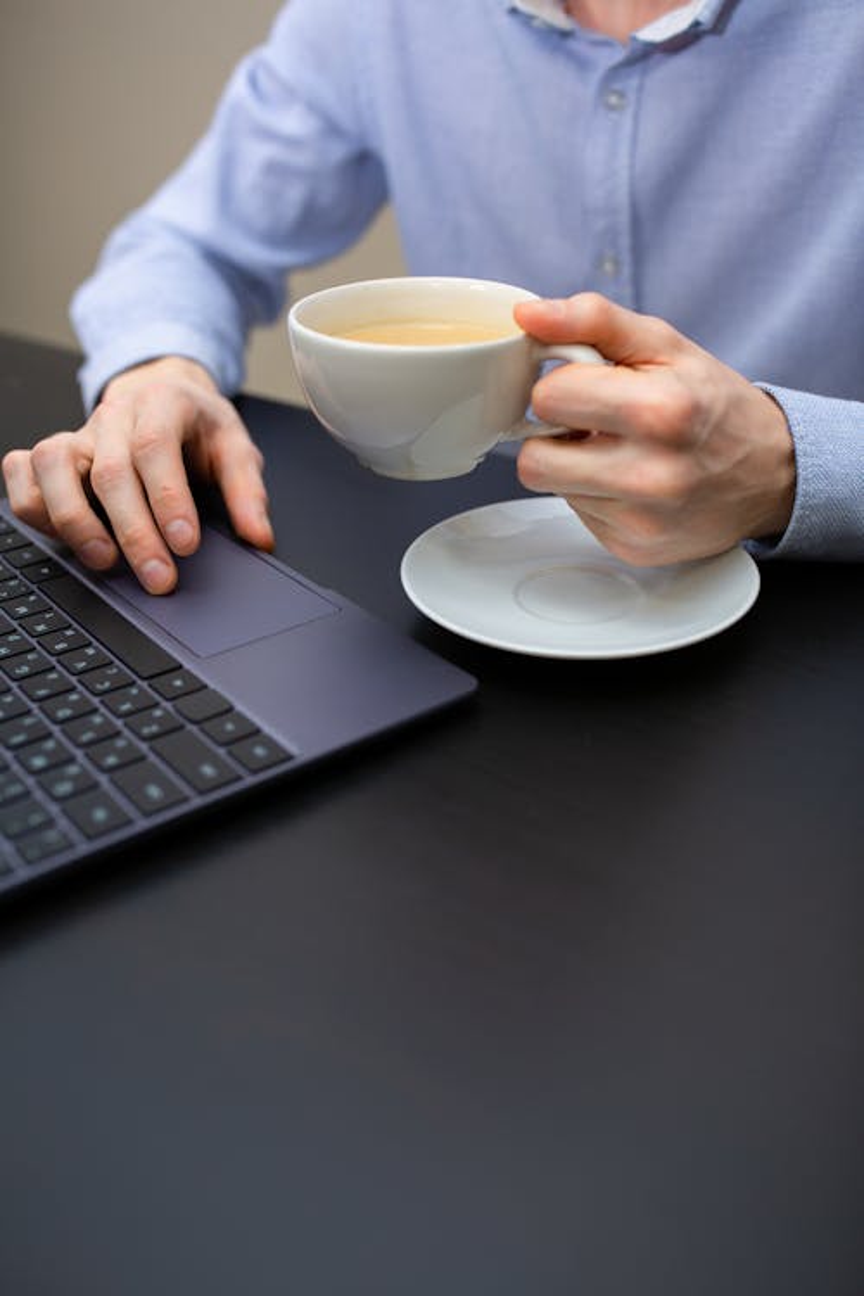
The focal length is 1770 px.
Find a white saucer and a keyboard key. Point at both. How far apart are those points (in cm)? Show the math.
White saucer: pixel (567, 586), depth: about 76.2 cm
Keyboard key: pixel (111, 628), depth: about 73.8 cm
Difference in the image plane: about 19.3 cm
Depth difference = 76.2 - 73.8 = 2.4 cm
Straight-line distance = sqrt(difference in the image plane^2 + depth difference^2) = sqrt(19.3^2 + 2.4^2) = 19.4 cm
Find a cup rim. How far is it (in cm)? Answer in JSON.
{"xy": [396, 282], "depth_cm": 77.7}
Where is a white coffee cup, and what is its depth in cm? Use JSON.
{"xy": [420, 377], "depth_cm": 68.6}
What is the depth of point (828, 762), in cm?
67.3
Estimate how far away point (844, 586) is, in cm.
79.6
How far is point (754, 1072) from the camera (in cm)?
55.7
